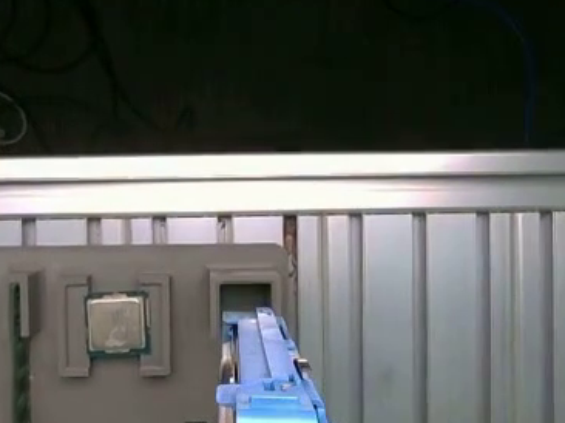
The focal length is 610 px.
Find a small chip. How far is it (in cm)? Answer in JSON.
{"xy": [115, 314], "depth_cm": 35.6}
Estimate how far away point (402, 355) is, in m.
0.379
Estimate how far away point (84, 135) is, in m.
1.208
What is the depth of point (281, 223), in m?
0.377
